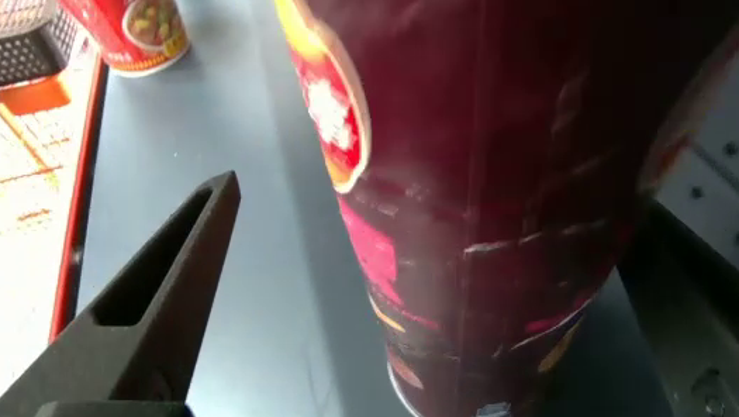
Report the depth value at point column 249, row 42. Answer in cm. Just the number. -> 37
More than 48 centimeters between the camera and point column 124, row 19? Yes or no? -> No
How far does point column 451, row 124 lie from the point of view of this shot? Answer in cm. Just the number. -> 5
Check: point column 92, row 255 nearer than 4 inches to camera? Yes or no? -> No
